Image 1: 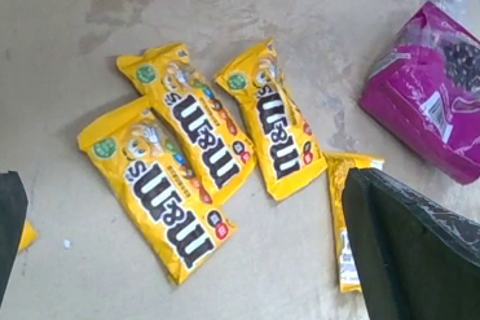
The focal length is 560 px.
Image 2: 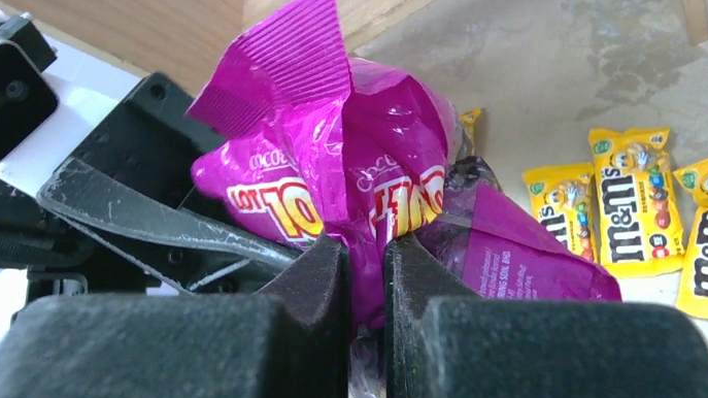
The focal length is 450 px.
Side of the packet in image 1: left.
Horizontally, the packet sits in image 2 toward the right.
